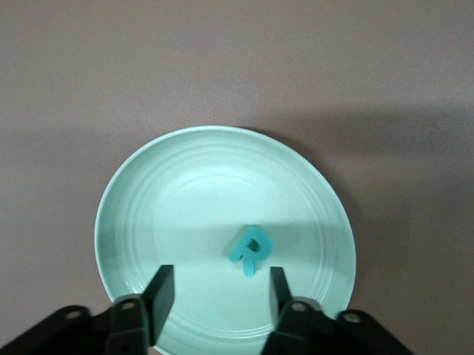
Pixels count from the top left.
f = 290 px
- I need the approach-axis distance from the fingertips to the green plate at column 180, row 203. Report lengths in m. Roughly is fine.
- roughly 0.07 m
- how far to strafe and how far to raise or lower to aim at the green plate
Report lengths in m. Roughly is fine.
- left: 0.04 m; up: 0.04 m
